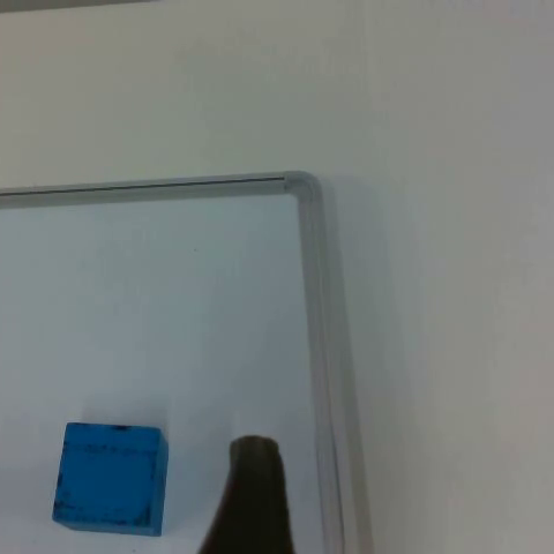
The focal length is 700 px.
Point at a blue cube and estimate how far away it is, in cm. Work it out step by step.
Location: (111, 485)
Opposite edges: (59, 473), (164, 483)
Apparent size = sqrt((164 - 59)^2 + (483 - 473)^2) = 105 px
True size ≈ 5.6 cm
Depth = focal length * true size / apparent size = 700 * 5.6 / 105 = 37.3 cm
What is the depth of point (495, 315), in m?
0.43
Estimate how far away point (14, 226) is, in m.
0.49
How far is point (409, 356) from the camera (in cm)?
42.4
